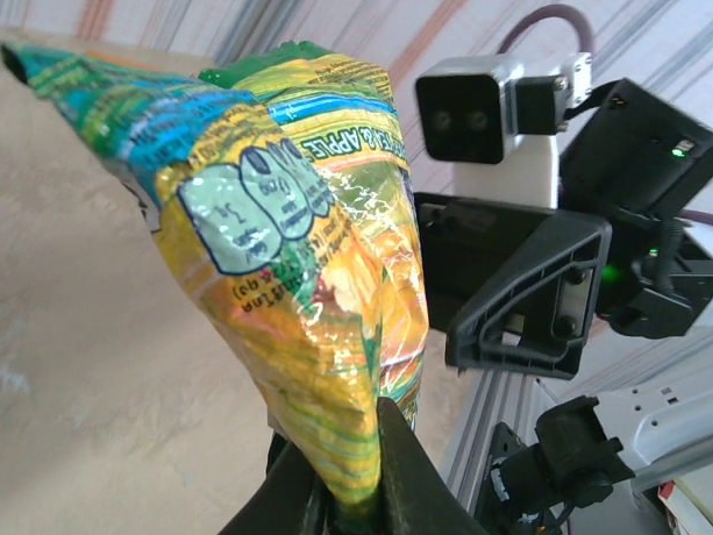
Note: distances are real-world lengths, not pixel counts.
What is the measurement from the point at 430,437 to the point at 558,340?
0.371 meters

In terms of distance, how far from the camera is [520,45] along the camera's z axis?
67.7 centimetres

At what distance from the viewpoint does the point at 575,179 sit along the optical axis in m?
0.255

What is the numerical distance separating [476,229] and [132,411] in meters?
0.274

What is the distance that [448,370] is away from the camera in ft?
2.085

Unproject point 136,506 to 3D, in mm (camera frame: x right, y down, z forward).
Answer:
(-141, 153, 286)

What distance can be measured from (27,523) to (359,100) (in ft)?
0.961

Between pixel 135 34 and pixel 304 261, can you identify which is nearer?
pixel 304 261

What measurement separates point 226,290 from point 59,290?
13.97 inches

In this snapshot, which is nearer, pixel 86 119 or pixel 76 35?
pixel 86 119

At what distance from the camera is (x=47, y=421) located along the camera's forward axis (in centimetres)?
28.4

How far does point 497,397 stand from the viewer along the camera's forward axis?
0.680 m

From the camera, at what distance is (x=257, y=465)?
35.9 cm

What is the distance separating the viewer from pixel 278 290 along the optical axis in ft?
0.211

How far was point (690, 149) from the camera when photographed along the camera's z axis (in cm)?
22.3

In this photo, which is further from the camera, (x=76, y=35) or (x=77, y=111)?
(x=76, y=35)

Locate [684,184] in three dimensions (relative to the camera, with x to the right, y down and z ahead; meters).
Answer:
(0.166, -0.042, 0.230)
